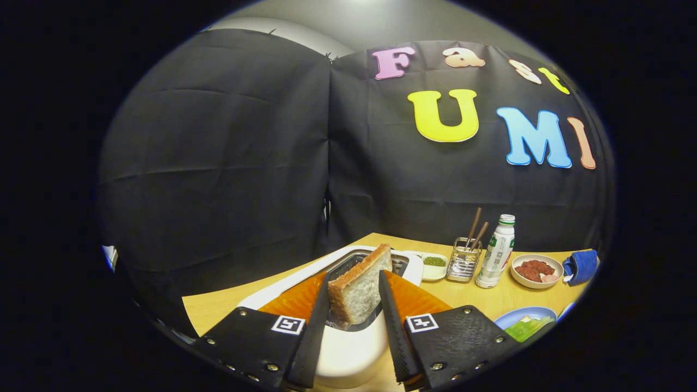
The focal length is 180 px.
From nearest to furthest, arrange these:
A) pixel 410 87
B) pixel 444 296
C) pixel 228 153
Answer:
1. pixel 444 296
2. pixel 228 153
3. pixel 410 87

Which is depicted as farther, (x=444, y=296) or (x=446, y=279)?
(x=446, y=279)

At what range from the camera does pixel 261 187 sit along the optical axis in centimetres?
65.2

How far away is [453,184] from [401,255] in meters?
0.570

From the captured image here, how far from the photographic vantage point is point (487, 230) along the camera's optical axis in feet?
1.854

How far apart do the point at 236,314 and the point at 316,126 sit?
960mm

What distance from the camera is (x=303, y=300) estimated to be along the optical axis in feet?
0.303

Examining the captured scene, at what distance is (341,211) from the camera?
93.7 centimetres

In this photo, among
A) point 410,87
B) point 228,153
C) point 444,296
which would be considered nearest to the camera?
point 444,296

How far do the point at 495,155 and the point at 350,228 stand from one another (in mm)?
794

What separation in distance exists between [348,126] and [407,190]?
0.490 m

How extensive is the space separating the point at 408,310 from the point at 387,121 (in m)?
0.870

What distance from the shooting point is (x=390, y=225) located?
2.608 feet

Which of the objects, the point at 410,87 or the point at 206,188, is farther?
the point at 410,87

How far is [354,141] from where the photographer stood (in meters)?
0.849

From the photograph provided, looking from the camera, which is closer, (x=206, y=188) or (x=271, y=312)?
(x=271, y=312)

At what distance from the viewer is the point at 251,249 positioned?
2.038 feet

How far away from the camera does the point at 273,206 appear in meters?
0.703

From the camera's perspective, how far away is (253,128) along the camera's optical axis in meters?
0.585

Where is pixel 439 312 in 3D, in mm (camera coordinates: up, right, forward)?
(-63, 42, 65)

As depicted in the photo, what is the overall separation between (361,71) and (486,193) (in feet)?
3.453

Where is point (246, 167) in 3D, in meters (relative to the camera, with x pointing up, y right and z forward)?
(0.157, -0.420, 0.591)

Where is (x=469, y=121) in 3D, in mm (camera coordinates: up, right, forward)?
(399, 491, 574)
